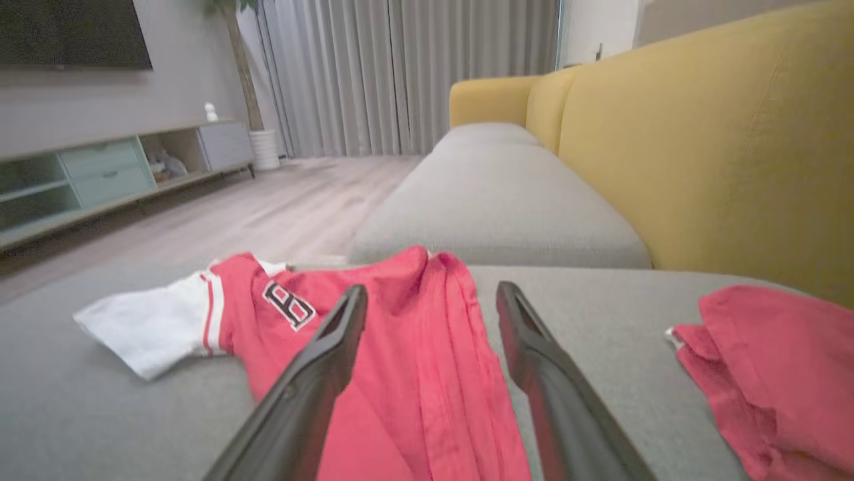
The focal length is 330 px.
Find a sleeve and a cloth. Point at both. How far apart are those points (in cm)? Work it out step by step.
Sleeve: pixel (155, 325), depth ≈ 29.1 cm
Cloth: pixel (766, 356), depth ≈ 19.4 cm
Gap across the image ≈ 45.6 cm
Depth gap = 29.1 - 19.4 = 9.7 cm
Total distance = sqrt(gap across the image^2 + depth gap^2) = sqrt(45.6^2 + 9.7^2) = 46.6 cm
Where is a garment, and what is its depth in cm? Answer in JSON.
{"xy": [422, 426], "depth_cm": 20.1}
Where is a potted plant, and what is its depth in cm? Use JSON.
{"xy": [262, 139], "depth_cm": 301.9}
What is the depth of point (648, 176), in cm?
62.0
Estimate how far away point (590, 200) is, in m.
0.709
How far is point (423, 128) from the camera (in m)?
3.498
